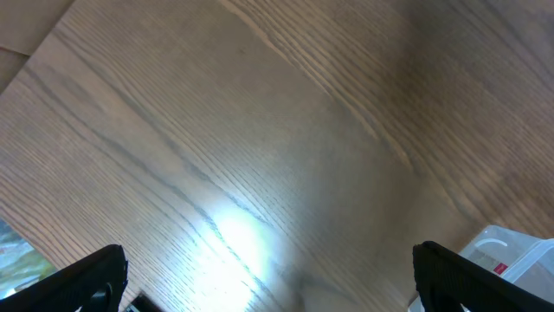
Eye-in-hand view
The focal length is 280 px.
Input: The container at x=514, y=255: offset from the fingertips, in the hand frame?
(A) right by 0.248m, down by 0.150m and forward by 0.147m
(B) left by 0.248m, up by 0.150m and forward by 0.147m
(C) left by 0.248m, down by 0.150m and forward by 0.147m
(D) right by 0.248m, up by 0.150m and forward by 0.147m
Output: (A) right by 0.248m, down by 0.150m and forward by 0.147m
